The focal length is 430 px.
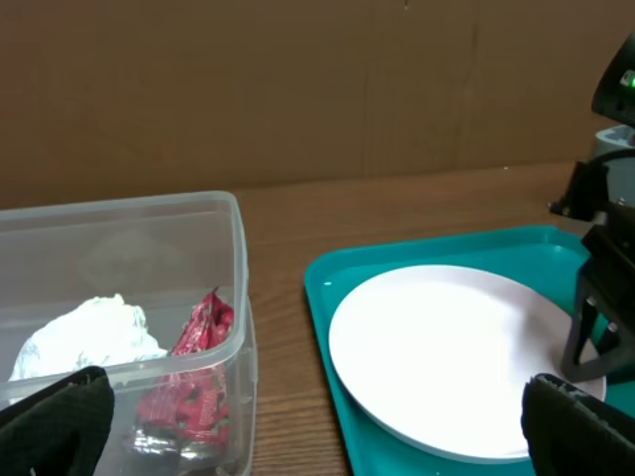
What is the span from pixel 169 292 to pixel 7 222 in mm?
131

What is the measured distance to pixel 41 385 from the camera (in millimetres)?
178

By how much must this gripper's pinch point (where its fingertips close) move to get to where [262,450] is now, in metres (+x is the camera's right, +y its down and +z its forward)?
(-0.033, 0.096, 0.167)

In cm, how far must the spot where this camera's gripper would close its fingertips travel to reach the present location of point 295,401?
21.3

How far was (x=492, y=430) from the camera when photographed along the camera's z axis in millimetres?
261

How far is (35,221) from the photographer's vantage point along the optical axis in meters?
0.321

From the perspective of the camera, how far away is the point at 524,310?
1.124 feet

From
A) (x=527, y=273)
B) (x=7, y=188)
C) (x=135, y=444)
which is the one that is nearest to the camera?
(x=135, y=444)

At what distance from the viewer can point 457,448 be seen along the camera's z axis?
0.242m

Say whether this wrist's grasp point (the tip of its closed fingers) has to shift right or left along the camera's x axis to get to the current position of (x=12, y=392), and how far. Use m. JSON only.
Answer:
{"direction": "left", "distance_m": 0.125}

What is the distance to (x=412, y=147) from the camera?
2.026 feet

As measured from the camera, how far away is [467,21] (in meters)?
0.544

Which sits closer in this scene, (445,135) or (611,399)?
(611,399)

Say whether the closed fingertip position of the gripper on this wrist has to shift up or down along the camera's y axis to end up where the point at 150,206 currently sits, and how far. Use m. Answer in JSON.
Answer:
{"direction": "up", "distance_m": 0.058}

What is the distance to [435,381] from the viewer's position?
0.298m

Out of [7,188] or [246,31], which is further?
[7,188]

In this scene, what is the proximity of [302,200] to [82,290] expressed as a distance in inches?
11.41

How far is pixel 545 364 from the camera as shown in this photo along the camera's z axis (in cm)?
30.2

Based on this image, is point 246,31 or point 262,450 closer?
point 262,450

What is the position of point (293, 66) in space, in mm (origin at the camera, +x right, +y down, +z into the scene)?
(-31, -215, 540)

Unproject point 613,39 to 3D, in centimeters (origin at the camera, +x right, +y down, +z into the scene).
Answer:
(40.7, -27.4, 58.4)

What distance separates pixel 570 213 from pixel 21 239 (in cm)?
40.4

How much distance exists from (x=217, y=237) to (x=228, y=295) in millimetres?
56

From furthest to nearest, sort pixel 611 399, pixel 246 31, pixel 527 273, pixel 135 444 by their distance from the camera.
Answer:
pixel 246 31 → pixel 527 273 → pixel 611 399 → pixel 135 444

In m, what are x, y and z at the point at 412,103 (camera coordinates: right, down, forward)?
(0.129, -0.183, 0.586)

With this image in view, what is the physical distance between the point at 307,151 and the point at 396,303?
11.97 inches

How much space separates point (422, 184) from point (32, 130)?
0.512 m
